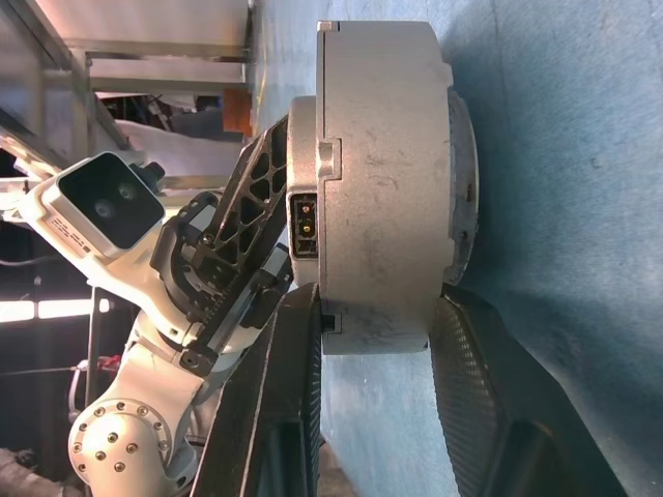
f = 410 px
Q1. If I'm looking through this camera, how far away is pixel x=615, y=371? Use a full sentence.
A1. In this image, the depth of pixel x=615, y=371 is roughly 7.7 centimeters.

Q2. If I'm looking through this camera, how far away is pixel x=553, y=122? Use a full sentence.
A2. In this image, the depth of pixel x=553, y=122 is roughly 8.9 centimeters.

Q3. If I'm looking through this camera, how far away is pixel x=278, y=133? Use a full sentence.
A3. In this image, the depth of pixel x=278, y=133 is roughly 13.8 centimeters.

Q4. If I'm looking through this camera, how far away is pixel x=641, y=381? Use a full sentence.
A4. In this image, the depth of pixel x=641, y=381 is roughly 7.2 centimeters.

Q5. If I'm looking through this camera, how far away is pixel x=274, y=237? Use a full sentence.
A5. In this image, the depth of pixel x=274, y=237 is roughly 15.3 centimeters.

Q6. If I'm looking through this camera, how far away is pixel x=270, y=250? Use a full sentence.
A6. In this image, the depth of pixel x=270, y=250 is roughly 15.9 centimeters.

